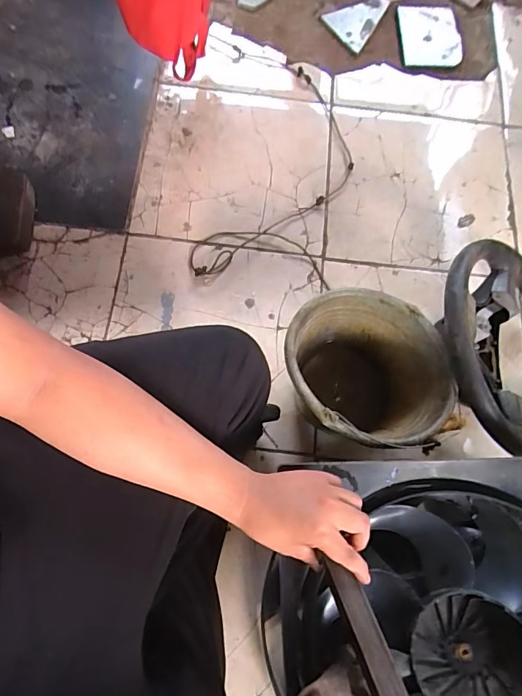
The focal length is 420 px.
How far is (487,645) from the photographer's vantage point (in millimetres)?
491

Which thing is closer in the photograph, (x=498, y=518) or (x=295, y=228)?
(x=498, y=518)

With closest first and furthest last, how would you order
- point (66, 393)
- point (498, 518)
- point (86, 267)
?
point (66, 393), point (498, 518), point (86, 267)

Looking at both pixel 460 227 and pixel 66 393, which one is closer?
pixel 66 393

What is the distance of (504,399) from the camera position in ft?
2.163

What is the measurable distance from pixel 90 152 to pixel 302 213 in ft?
1.453

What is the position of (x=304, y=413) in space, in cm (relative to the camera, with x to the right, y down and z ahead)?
(7.5, 11.8, 74.3)

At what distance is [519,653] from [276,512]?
0.340 metres

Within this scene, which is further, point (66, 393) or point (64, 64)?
point (64, 64)

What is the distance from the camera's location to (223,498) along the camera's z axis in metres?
0.428

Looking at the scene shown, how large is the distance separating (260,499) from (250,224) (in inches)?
23.16

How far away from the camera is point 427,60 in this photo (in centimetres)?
96.7

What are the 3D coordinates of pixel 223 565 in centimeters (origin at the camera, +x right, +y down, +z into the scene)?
(-6.0, 35.2, 64.9)

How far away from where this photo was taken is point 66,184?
828mm

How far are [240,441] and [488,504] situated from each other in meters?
0.325

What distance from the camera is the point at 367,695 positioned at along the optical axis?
0.426 metres

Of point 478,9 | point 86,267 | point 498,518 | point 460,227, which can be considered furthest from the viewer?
point 478,9

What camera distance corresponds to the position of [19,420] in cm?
38.4

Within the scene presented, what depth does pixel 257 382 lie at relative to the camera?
50.3 centimetres

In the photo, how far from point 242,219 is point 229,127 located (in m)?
0.216

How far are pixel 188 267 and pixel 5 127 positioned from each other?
18.47 inches

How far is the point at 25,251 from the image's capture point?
0.749 metres

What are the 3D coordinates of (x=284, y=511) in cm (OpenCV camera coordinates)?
(2.4, 17.1, 42.7)
